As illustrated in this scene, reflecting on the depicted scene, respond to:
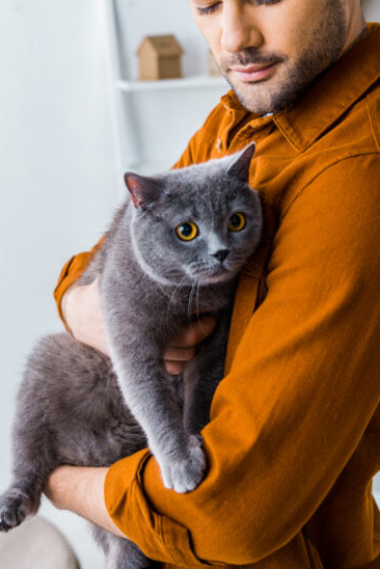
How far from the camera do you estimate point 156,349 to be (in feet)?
3.65

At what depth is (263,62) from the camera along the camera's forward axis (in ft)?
3.27

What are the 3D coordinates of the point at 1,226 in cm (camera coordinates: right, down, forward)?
(-69, -21, 295)

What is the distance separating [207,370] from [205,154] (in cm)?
47

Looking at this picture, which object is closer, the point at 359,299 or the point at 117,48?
the point at 359,299

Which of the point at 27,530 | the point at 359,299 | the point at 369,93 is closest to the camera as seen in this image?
the point at 359,299

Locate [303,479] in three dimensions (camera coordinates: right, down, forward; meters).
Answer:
(0.12, 0.20, 0.85)

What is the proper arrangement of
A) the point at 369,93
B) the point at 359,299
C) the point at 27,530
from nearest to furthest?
the point at 359,299 → the point at 369,93 → the point at 27,530

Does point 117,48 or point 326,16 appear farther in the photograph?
point 117,48

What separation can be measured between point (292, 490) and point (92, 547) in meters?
2.36

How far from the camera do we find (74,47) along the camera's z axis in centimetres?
282

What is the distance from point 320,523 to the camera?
1.03m

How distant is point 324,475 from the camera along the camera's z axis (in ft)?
2.84

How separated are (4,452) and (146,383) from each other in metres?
2.23

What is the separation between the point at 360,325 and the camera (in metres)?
0.83

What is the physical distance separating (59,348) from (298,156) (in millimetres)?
568

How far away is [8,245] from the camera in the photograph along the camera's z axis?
9.76ft

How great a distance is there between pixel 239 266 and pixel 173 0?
2022 mm

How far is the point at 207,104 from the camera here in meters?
2.94

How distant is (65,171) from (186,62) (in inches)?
23.4

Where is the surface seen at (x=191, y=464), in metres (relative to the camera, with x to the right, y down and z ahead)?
(0.00, 0.20, 0.89)

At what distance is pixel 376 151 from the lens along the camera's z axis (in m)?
0.87

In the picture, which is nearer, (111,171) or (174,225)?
(174,225)
